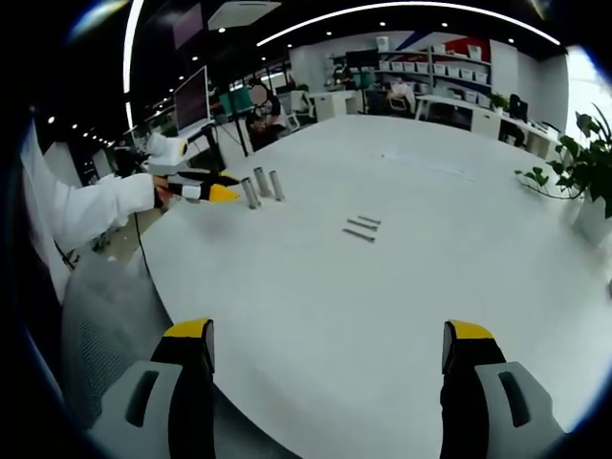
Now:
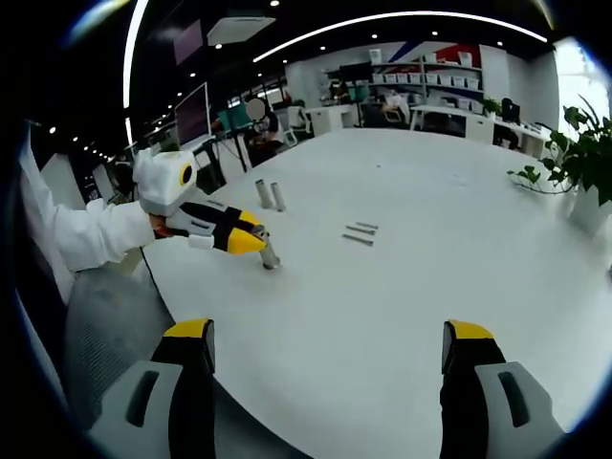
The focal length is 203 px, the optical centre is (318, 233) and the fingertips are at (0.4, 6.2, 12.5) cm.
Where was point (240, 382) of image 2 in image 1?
[235, 380]
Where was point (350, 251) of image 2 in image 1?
[350, 246]
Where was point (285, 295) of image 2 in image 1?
[283, 289]
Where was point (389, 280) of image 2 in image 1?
[390, 280]
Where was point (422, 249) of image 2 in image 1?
[425, 247]
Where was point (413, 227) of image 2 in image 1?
[417, 223]
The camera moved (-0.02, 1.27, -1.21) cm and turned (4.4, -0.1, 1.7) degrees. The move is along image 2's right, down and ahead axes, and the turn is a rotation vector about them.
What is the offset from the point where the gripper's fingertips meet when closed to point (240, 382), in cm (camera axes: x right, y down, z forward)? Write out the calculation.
Match in image 1: (235, 380)
Lens distortion: too large to triangulate
Depth by eye ≈ 16.4 cm
Right of the camera ≈ -8.4 cm
Down from the camera ≈ 16.0 cm
Offset = (right, down, depth) - fingertips = (-8.4, 16.0, 16.4) - (0.4, 6.2, 12.5) = (-8.8, 9.8, 3.9) cm
If I closed now, would that point be between the fingertips? no
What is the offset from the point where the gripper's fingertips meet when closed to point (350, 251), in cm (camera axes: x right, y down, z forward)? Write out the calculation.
Match in image 1: (350, 246)
Lens distortion: small
Corrected for the turn = (350, 246) rotated by (-4.4, 0.1, -1.7) degrees = (351, 261)
Parallax in y = 261 - 251 = 10 px
Pixels from centre = 261 - 233 = 28 px
Depth = (focal length * move down - pixels from centre * move ahead) / parallax = (203 * 1.27 - 28 * (-1.21)) / 10 = (257.81 - (-33.88)) / 10 = 291.69 / 10 = 29.2 cm
Right of the camera = (x - centre x) * depth / focal length = (350 - 318) * 29.2 / 203 = 4.6 cm
Down from the camera = (y - centre y) * depth / focal length = (251 - 233) * 29.2 / 203 = 2.6 cm
Offset = (right, down, depth) - fingertips = (4.6, 2.6, 29.2) - (0.4, 6.2, 12.5) = (4.2, -3.6, 16.7) cm
If I closed now, would that point be between the fingertips? no
